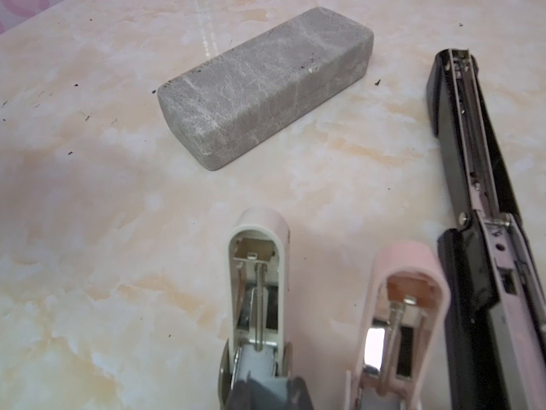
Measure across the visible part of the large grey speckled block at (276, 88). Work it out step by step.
Actual span ≈ 6.9 cm
Edge pixels: (247, 41), (295, 120)
Apparent span = √((295 − 247)² + (120 − 41)²) = 92 px
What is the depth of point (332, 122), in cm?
24.4
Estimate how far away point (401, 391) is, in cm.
12.0
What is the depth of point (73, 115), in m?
0.281
